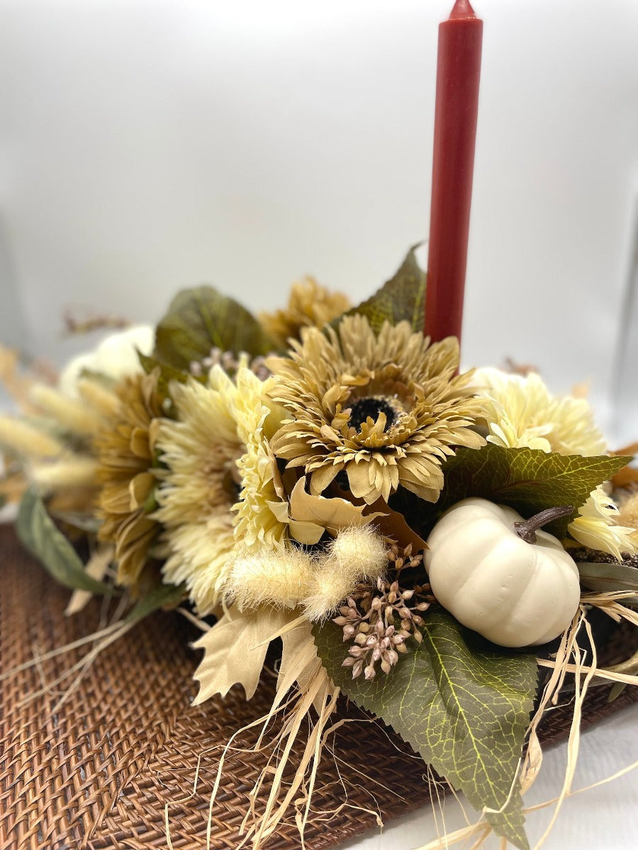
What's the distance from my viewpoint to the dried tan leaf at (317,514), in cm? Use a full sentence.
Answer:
The dried tan leaf at (317,514) lies at roughly 46.4cm from the camera.
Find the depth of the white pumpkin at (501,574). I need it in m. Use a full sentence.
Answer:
From where the picture was taken, the white pumpkin at (501,574) is about 0.441m away.
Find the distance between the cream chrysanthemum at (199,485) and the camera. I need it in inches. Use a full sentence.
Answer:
Relative to the camera, the cream chrysanthemum at (199,485) sits at a depth of 21.0in.
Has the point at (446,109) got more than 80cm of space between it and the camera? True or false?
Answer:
false
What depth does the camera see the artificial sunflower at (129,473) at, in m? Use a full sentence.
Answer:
The artificial sunflower at (129,473) has a depth from the camera of 0.546m.
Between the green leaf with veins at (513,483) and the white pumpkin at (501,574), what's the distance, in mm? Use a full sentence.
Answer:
Measured in 3D, the distance from the green leaf with veins at (513,483) to the white pumpkin at (501,574) is 52mm.
